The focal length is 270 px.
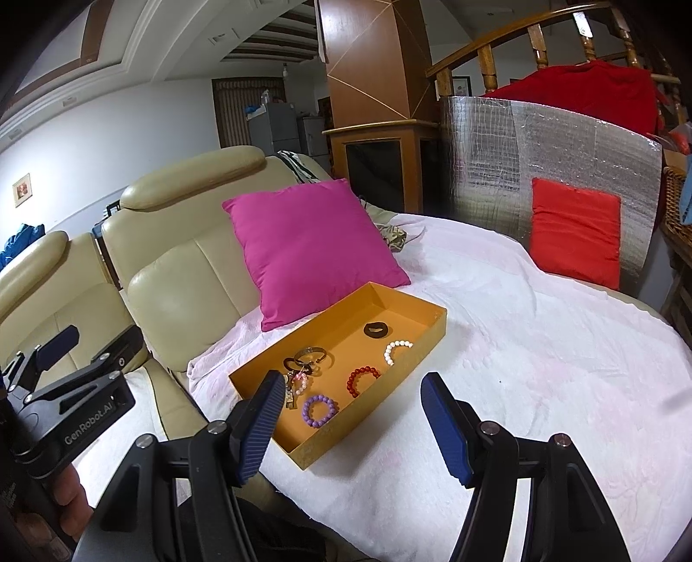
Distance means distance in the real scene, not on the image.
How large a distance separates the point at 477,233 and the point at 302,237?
54.4 centimetres

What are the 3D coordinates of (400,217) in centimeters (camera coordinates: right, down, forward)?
(17.8, -30.8, 89.4)

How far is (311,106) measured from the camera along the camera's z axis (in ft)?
14.574

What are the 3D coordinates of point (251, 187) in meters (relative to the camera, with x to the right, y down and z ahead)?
(-0.331, -0.389, 0.781)

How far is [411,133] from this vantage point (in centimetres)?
82.7

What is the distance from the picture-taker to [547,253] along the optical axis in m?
0.723

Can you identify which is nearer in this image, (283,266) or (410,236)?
(283,266)

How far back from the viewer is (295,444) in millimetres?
351

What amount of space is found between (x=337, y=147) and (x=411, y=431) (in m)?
1.137

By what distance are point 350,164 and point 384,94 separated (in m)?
0.367

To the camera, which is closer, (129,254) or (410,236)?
(129,254)

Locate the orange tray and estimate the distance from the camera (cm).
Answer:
(426,335), 43.0 cm

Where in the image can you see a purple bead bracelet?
(320, 411)

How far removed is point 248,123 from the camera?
3.590 metres

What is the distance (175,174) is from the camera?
57.6 centimetres

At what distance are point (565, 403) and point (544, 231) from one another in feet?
2.286

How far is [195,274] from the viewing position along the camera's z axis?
1.884 feet

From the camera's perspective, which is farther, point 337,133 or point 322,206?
point 337,133

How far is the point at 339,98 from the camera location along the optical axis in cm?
89.9
